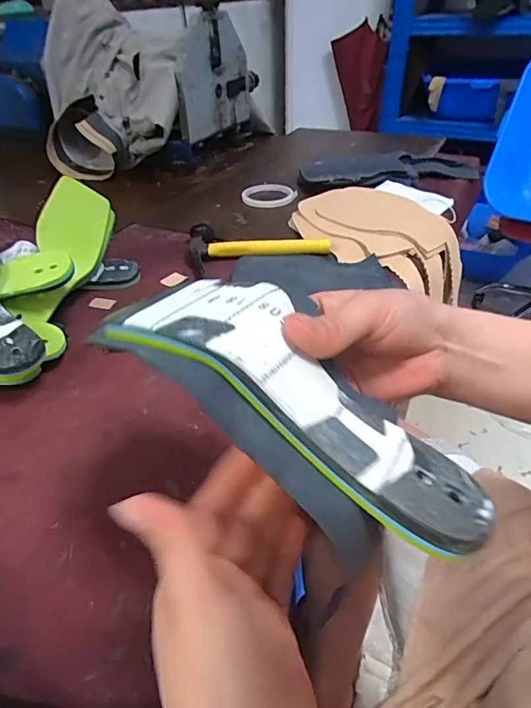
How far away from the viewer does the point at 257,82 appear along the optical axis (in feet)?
3.36

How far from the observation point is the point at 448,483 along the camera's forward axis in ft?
0.70

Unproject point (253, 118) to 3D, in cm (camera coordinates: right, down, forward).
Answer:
(-2.8, -54.5, 107.7)

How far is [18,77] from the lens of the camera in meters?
0.93

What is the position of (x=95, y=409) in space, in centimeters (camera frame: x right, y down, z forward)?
(-15.5, 5.1, 42.2)

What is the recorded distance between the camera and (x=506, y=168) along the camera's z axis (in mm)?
1398

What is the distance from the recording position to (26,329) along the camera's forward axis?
43.8cm

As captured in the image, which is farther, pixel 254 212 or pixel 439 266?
pixel 254 212

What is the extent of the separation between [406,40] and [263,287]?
82.59 inches

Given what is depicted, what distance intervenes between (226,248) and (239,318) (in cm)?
44.2

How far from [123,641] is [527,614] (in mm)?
273

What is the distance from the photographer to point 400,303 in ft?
0.82

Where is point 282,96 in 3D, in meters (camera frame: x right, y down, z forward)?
(0.092, -1.362, 2.455)

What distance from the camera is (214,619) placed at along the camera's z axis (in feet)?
0.58

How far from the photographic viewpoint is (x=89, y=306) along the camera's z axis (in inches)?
21.99

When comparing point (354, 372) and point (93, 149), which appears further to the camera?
point (93, 149)

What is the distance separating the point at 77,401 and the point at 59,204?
26.2 cm

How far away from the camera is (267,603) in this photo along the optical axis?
230 mm

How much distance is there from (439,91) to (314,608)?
2146 mm

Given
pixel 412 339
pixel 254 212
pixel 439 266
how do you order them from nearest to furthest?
1. pixel 412 339
2. pixel 439 266
3. pixel 254 212

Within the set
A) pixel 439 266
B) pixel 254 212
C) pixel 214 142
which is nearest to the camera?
pixel 439 266

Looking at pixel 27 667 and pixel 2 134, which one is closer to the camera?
pixel 27 667

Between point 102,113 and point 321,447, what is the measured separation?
35.98 inches
